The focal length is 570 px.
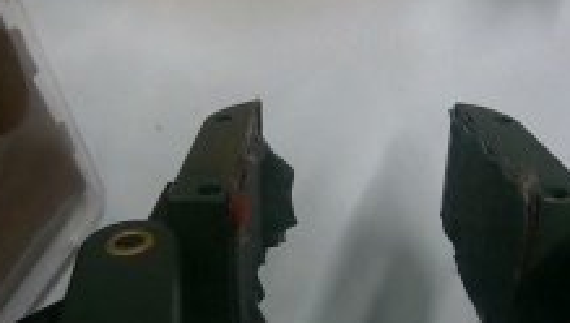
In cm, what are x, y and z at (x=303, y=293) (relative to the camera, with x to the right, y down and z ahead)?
(0.4, 2.6, 11.3)

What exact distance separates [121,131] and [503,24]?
10.5 cm

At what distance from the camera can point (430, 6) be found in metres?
0.155

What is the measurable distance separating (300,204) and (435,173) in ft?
0.106

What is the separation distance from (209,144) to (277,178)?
0.017 m

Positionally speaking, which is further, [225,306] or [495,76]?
[495,76]

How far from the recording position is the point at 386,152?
0.428ft

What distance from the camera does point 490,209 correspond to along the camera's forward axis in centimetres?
8.2

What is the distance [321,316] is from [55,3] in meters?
0.106

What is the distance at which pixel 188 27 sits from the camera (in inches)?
5.80

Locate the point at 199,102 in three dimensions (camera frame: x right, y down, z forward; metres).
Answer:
(-0.020, -0.014, 0.135)

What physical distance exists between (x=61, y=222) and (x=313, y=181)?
0.052 metres

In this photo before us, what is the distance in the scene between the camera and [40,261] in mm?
107

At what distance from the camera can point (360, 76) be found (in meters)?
0.141

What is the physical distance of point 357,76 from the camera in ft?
0.463

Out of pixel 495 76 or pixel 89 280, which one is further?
pixel 495 76

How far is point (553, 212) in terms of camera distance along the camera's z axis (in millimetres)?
69

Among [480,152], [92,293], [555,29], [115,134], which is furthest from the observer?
[555,29]

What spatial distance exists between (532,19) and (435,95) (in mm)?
42

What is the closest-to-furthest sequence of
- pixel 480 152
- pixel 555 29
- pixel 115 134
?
pixel 480 152 → pixel 115 134 → pixel 555 29

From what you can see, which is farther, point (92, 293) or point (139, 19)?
point (139, 19)

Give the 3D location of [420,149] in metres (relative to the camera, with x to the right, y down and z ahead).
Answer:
(0.032, -0.003, 0.131)

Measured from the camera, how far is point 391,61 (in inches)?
5.68
